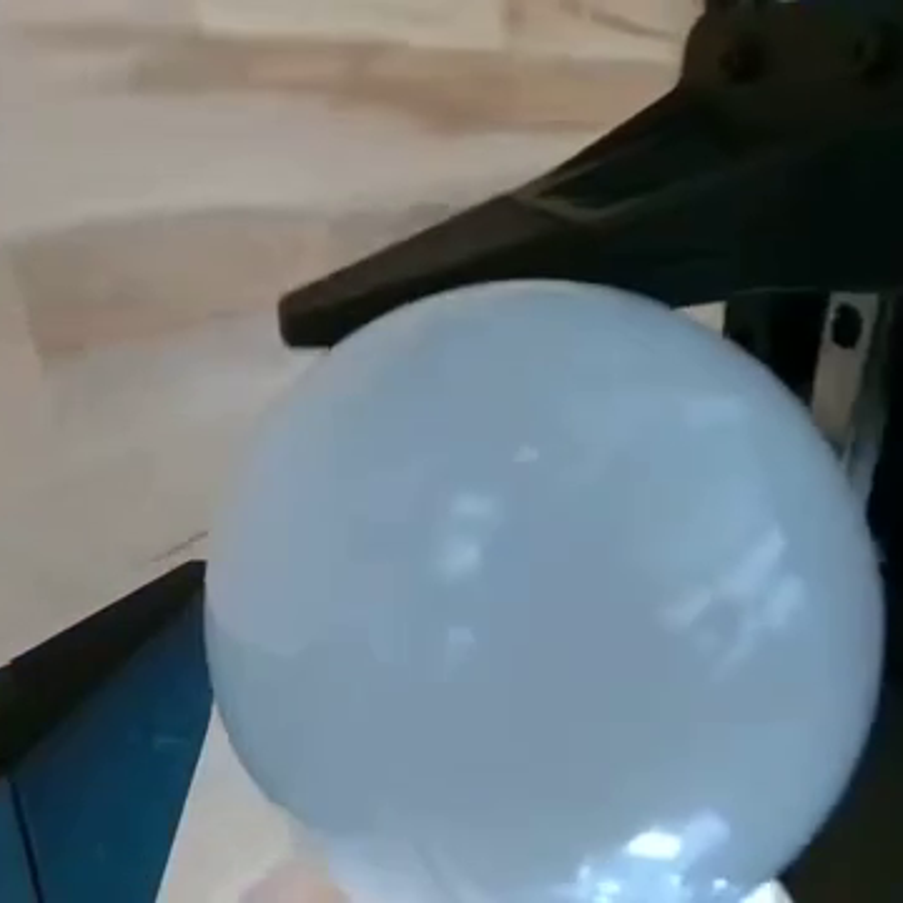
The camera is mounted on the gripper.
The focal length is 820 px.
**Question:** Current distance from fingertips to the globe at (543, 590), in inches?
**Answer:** approx. 1.9 inches

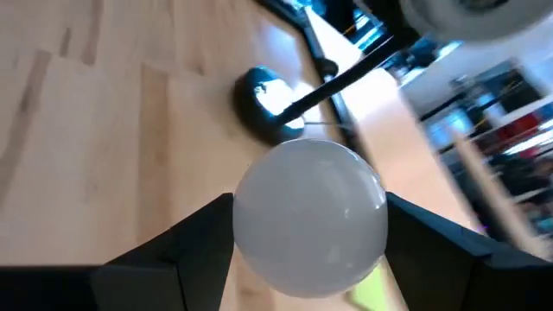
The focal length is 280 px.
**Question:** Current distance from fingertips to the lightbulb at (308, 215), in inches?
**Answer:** approx. 0.7 inches

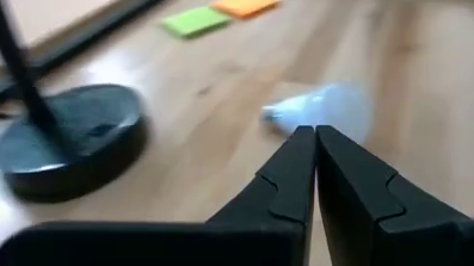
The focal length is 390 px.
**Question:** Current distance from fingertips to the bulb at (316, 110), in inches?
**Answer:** approx. 9.7 inches

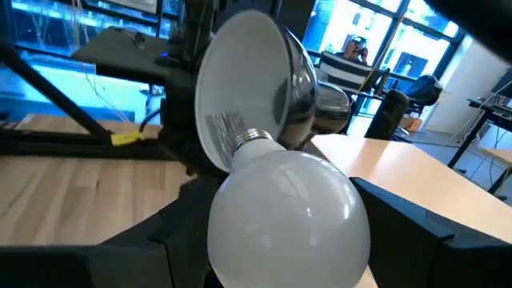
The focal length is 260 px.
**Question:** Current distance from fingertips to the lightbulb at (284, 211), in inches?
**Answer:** approx. 1.4 inches

